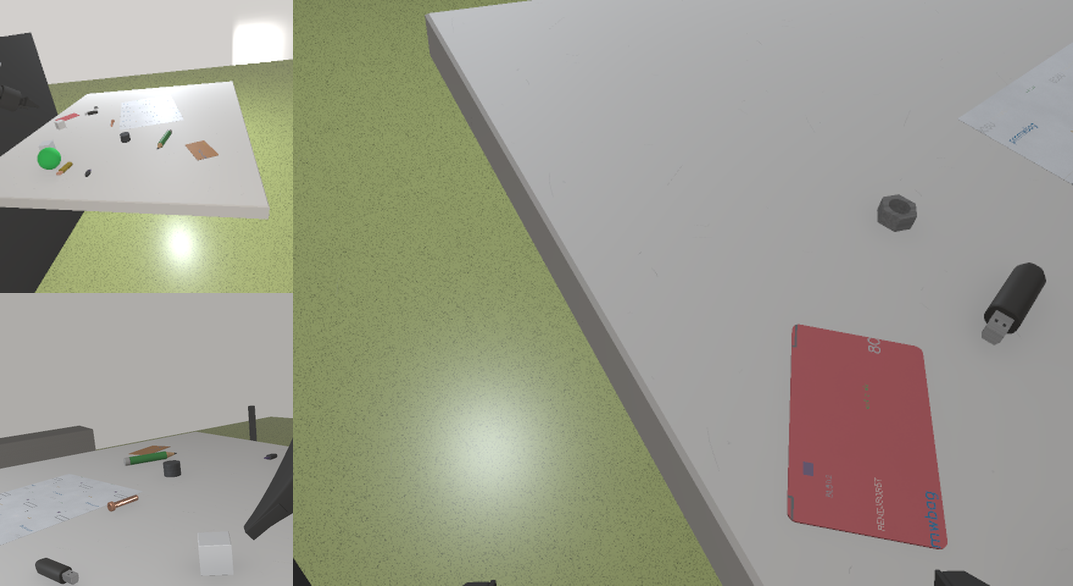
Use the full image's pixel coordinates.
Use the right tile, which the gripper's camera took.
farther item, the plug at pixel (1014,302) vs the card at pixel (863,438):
the plug
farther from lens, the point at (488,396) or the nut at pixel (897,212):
the point at (488,396)
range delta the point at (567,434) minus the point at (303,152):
-343 mm
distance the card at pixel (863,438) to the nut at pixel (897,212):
124 mm
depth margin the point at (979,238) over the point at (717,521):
114 mm
